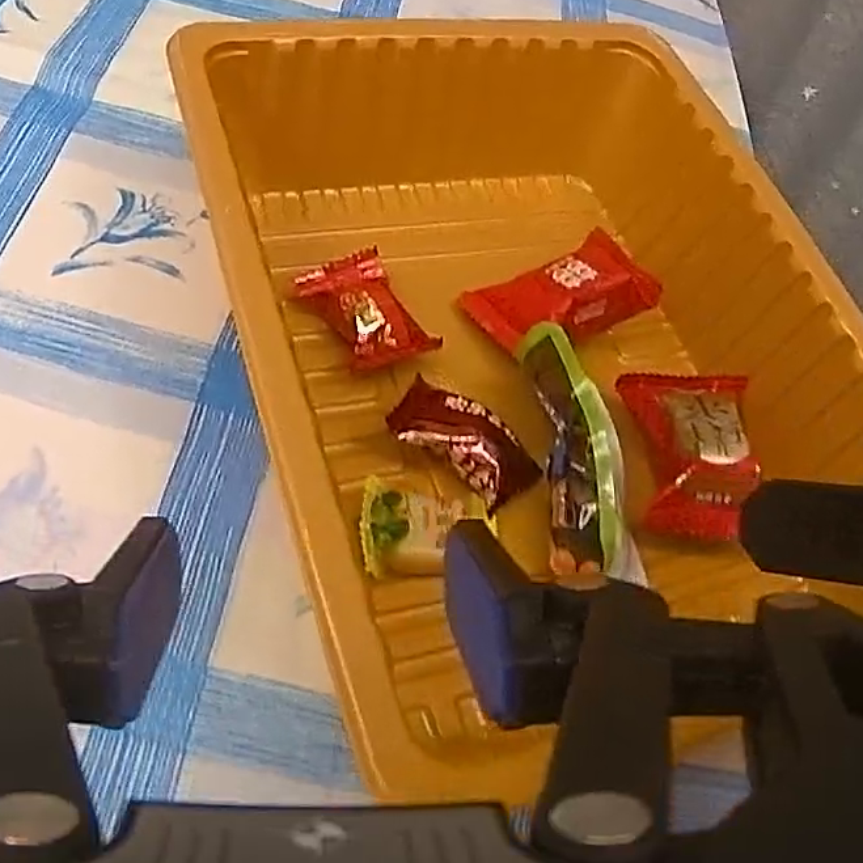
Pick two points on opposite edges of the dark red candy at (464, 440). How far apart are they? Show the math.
Physical span ≈ 5.1 cm
Endpoints: (404, 394), (527, 490)
Apparent span = √((527 − 404)² + (490 − 394)²) = 156 px
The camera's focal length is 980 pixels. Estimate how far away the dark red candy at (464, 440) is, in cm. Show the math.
Depth = focal length × physical span ÷ apparent span = 980 × 5.1 ÷ 156 = 32.0 cm
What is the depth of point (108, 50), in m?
0.43
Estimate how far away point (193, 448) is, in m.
0.31
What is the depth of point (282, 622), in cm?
27.6
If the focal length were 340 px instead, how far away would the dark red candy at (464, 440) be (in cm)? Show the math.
Depth = focal length × physical span ÷ apparent span = 340 × 5.1 ÷ 156 = 11.1 cm
